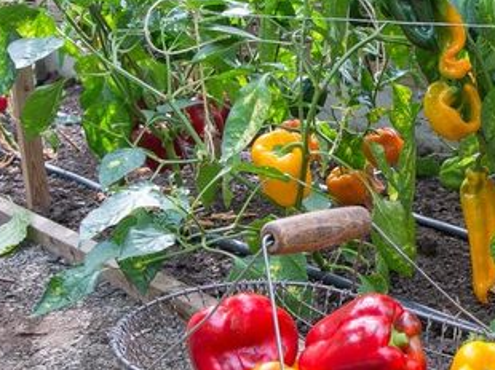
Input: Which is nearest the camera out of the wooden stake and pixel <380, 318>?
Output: pixel <380, 318>
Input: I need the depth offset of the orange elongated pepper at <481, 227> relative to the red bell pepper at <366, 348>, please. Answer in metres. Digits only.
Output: 0.33
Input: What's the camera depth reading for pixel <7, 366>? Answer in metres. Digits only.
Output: 1.86
